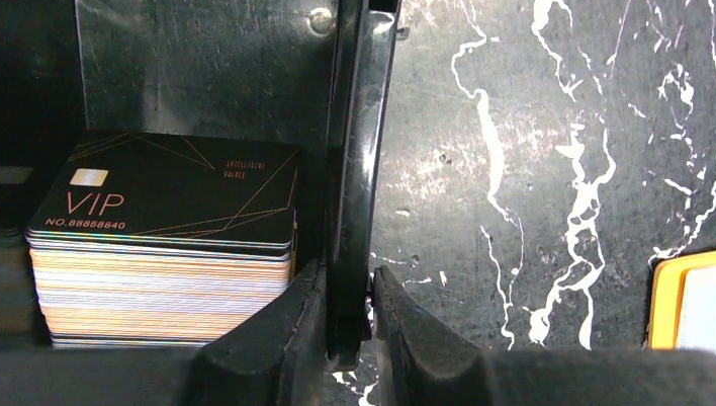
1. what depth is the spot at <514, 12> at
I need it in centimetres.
18.1 centimetres
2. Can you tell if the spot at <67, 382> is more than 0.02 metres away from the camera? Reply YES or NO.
YES
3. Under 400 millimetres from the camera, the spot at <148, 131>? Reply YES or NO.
YES
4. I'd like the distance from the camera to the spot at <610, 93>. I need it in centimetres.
19.6 centimetres
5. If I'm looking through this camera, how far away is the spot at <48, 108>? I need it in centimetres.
16.3 centimetres
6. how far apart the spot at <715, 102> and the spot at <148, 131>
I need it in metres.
0.251 metres
